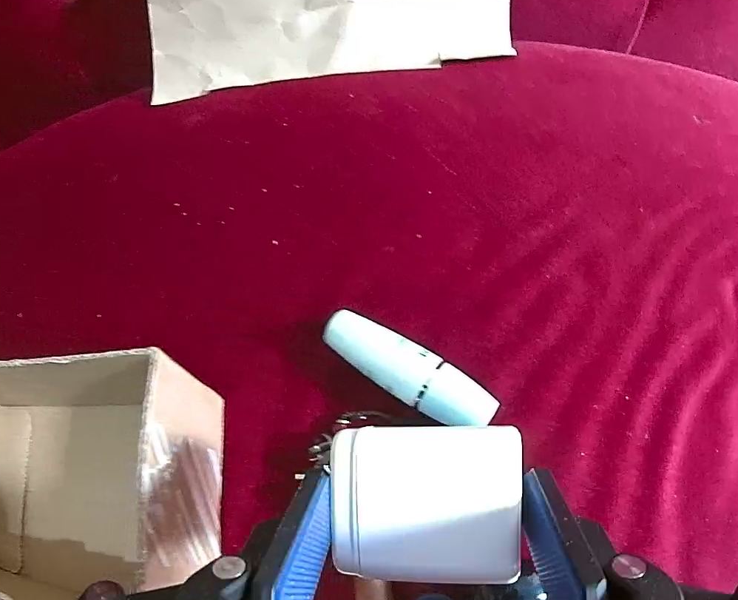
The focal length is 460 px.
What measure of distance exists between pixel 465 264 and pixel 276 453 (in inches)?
5.49

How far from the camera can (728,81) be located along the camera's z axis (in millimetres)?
317

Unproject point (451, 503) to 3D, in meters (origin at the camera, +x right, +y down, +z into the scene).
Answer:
(0.020, 0.050, 0.103)

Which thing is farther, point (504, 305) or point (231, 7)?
point (231, 7)

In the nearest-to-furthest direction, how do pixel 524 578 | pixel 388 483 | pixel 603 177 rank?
pixel 388 483, pixel 524 578, pixel 603 177

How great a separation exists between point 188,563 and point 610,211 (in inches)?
11.52

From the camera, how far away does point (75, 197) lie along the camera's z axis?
12.24 inches

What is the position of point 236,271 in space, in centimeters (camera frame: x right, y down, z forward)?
(-7.7, -1.8, 25.6)

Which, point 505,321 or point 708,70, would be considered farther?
point 708,70

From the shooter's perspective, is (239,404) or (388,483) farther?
(239,404)

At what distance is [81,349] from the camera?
9.76 inches

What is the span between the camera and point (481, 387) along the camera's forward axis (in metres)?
0.196

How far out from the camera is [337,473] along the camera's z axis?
112mm

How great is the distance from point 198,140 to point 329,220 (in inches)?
5.51

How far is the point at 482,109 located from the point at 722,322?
0.214m

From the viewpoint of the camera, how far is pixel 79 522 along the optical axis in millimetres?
197

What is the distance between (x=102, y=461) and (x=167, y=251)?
0.435 ft

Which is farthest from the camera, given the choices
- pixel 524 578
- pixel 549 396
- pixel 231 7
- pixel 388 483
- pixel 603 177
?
pixel 231 7

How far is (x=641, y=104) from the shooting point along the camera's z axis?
0.292 metres

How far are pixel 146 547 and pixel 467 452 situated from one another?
0.383 ft

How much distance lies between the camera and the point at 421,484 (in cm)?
10.7

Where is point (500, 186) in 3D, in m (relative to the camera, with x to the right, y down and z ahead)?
(0.078, -0.070, 0.262)

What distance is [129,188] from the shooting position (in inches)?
11.91
